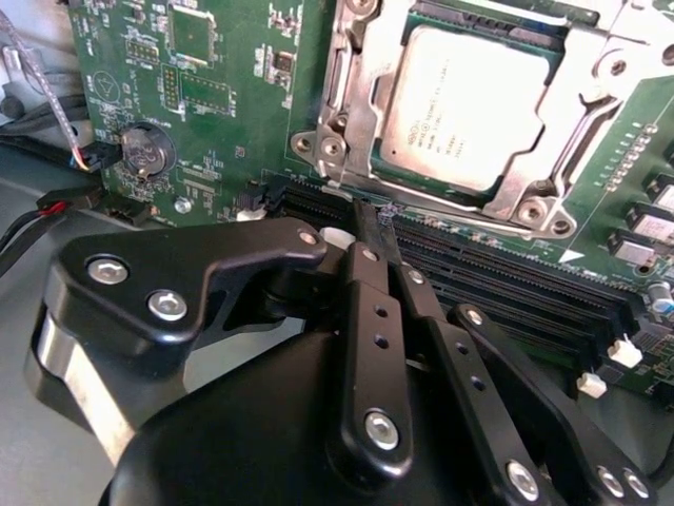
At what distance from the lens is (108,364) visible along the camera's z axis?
67 millimetres

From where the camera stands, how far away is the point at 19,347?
0.143 m

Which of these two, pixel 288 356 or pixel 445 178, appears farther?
pixel 445 178

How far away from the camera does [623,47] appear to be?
0.104 metres

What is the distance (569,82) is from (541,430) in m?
0.089

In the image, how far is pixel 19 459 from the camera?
119mm

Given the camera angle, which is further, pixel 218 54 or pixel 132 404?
pixel 218 54

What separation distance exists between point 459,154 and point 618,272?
0.240 feet

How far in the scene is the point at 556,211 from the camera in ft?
0.450

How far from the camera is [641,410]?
6.65 inches

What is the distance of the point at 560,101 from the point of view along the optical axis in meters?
0.114

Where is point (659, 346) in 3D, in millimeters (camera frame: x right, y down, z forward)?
(122, 36, 156)

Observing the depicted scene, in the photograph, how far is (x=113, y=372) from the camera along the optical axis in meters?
0.067

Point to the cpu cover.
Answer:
(547, 173)

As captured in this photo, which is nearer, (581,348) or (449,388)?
(449,388)

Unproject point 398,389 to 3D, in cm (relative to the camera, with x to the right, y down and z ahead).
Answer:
(1.1, 2.4, 7.2)

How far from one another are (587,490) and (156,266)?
0.090 metres

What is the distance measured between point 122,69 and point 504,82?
0.137m
